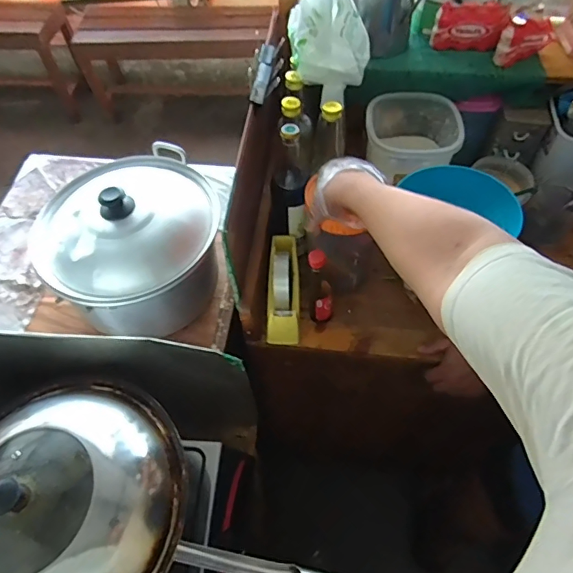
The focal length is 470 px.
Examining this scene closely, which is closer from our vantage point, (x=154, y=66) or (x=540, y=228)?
(x=540, y=228)

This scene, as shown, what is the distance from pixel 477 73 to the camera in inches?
34.41

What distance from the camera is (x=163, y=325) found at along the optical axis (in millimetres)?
869

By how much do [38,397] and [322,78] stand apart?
631 mm

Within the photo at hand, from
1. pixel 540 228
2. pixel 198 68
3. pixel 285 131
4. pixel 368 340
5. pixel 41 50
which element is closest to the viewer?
pixel 285 131

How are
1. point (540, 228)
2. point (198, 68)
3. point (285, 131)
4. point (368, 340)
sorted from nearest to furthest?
point (285, 131) → point (368, 340) → point (540, 228) → point (198, 68)

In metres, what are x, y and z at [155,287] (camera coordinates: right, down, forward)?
(-0.231, 0.002, 0.830)

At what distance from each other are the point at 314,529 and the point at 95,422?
0.784 metres

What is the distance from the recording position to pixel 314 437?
121.9 cm

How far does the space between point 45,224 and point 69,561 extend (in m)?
0.516

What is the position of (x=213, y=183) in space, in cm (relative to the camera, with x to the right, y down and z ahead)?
(-16.9, -23.8, 109.7)

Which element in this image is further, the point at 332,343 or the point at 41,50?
the point at 41,50

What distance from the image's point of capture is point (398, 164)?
83.6 cm

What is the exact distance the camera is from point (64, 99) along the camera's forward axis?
2.416 metres

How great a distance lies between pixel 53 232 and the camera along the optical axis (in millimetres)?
784

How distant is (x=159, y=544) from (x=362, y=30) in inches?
30.06

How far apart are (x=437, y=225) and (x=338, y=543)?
3.315 feet

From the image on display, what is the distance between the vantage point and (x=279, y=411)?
3.989ft

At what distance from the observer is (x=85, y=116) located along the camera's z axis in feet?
8.205

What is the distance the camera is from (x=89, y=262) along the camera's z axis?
752 mm

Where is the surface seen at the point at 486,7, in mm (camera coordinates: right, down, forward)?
(361, -504, 860)

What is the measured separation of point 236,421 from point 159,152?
520 millimetres

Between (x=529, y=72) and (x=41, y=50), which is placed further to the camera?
(x=41, y=50)
